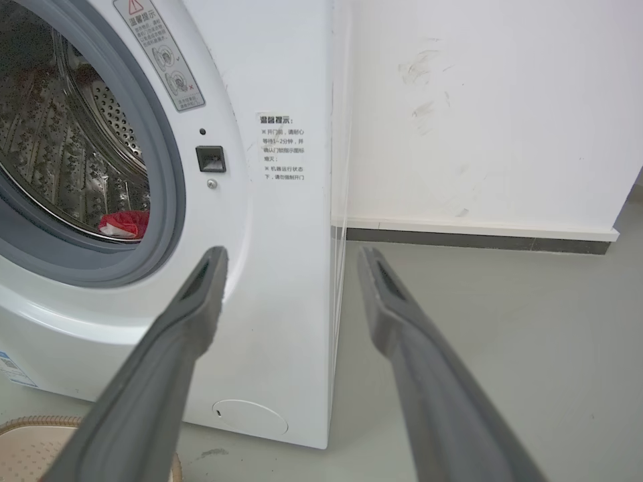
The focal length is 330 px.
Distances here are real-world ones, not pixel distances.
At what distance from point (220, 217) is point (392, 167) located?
2.148 ft

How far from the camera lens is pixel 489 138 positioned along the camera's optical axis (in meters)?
0.796

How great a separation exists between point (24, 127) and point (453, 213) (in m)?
0.964

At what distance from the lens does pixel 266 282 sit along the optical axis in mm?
309

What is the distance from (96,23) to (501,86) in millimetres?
770

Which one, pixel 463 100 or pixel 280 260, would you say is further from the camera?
pixel 463 100

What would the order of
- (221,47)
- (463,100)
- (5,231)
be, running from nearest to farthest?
1. (221,47)
2. (5,231)
3. (463,100)

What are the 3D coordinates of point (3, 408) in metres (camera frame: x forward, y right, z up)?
(0.552, -0.609, -0.324)

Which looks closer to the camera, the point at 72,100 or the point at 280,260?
the point at 280,260

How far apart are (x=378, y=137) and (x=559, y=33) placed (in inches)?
15.47

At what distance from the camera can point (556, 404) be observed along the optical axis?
0.597m

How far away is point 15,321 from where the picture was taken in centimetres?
41.8

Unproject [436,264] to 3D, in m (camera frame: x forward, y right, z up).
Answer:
(0.912, 0.302, -0.061)

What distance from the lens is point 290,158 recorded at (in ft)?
0.772

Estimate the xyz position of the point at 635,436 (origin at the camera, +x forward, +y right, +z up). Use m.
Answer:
(0.551, 0.505, -0.314)

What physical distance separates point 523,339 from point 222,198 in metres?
0.700

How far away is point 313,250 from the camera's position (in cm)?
28.1

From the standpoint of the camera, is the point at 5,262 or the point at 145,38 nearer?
the point at 145,38

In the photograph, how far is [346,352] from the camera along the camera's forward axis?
0.684m

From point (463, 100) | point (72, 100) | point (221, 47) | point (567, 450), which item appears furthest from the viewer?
point (463, 100)

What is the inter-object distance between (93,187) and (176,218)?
0.444 metres

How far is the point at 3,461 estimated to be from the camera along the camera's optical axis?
388 millimetres

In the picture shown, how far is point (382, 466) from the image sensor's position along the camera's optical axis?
51.4 centimetres
